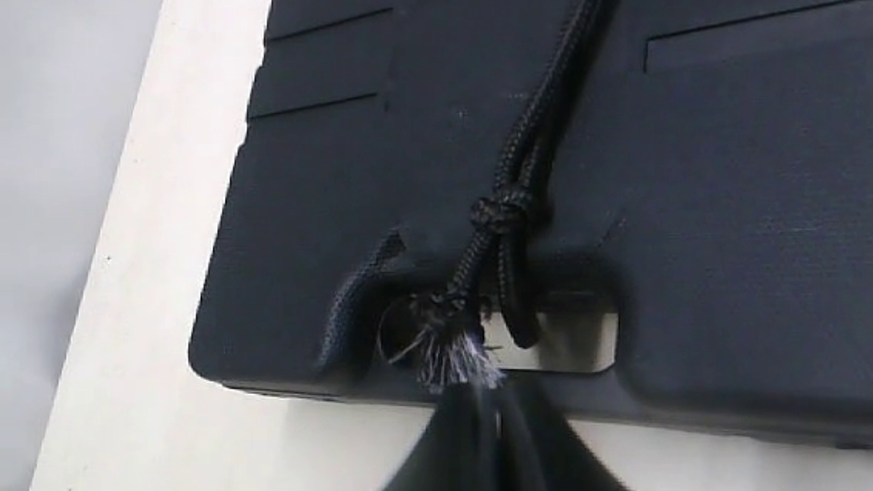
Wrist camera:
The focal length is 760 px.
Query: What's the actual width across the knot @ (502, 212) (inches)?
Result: 0.5in
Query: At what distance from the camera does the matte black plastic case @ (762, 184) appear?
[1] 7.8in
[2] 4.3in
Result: [1] 7.8in
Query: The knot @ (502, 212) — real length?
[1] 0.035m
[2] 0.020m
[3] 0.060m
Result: [2] 0.020m
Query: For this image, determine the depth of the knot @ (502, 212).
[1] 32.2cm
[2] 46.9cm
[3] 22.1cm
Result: [3] 22.1cm
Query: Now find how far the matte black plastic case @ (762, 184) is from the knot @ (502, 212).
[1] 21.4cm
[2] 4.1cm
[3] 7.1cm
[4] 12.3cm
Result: [3] 7.1cm
